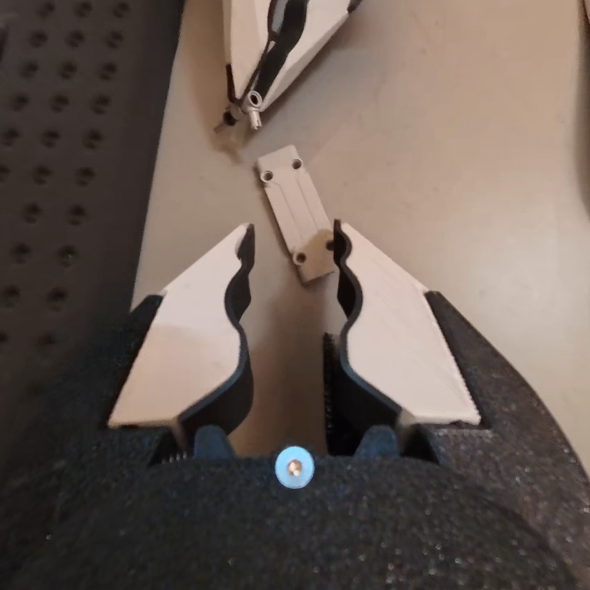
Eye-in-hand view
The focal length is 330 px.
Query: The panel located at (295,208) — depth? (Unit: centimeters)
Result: 16.9 cm
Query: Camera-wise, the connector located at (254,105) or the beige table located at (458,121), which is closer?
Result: the connector
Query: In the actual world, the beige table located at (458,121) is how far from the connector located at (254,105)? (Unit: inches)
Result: 4.3 in
